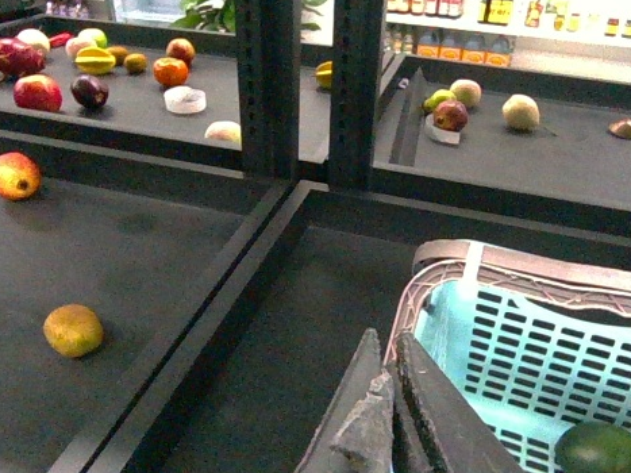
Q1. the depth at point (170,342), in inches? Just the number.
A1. 23.0

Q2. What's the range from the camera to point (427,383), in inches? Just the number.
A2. 3.3

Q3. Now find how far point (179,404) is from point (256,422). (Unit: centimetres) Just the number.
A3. 8.5

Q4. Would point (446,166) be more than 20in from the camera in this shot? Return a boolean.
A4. true

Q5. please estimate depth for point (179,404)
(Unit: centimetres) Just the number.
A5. 54.3

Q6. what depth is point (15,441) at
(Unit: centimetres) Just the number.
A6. 55.9

